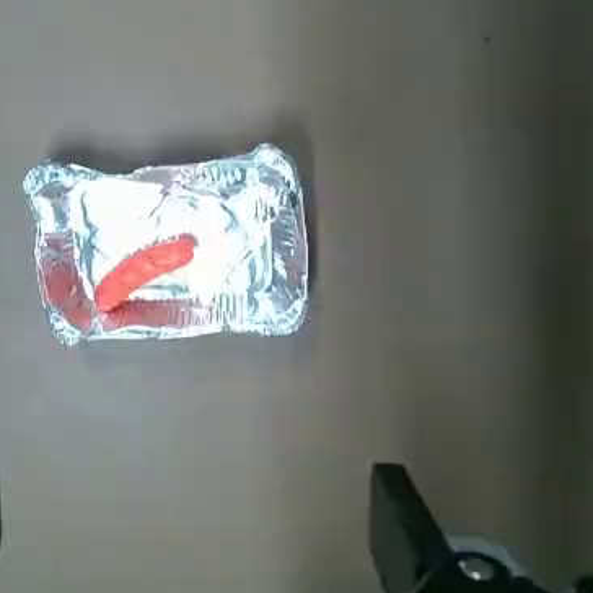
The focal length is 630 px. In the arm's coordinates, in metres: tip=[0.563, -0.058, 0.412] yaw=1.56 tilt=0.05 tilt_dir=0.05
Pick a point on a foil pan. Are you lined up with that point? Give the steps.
Foil pan: pixel (237, 206)
Going straight down, the gripper lands at: (219, 243)
Error right in the image ≈ 0.016 m
Error up in the image ≈ 0.032 m
Image right, in the arm's axes = (cos(yaw), sin(yaw)) = (cos(1.56), sin(1.56)) = (0.011, 1.000)
Image up, in the arm's axes = (-sin(yaw), cos(yaw)) = (-1.000, 0.011)
Move = error right × image right + error up × image up = 0.016 × (0.011, 1.000) + 0.032 × (-1.000, 0.011) = (-0.032, 0.016) m
Goal = tip + move = (0.563, -0.058) + (-0.032, 0.016) = (0.531, -0.042) m
Distance to move = √((-0.032)² + 0.016²) = 0.036 m
Lined up (within 0.02 m)? 0.036 ≥ 0.02, so no
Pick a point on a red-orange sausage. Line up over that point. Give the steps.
Red-orange sausage: pixel (163, 258)
Going straight down, the gripper lands at: (219, 243)
Error right in the image ≈ -0.048 m
Error up in the image ≈ -0.013 m
Image right, in the arm's axes = (cos(yaw), sin(yaw)) = (cos(1.56), sin(1.56)) = (0.011, 1.000)
Image up, in the arm's axes = (-sin(yaw), cos(yaw)) = (-1.000, 0.011)
Move = error right × image right + error up × image up = -0.048 × (0.011, 1.000) + (-0.013) × (-1.000, 0.011) = (0.012, -0.048) m
Goal = tip + move = (0.563, -0.058) + (0.012, -0.048) = (0.575, -0.106) m
Distance to move = √(0.012² + (-0.048)²) = 0.049 m
Lined up before moving (within 0.02 m)? 0.049 ≥ 0.02, so no
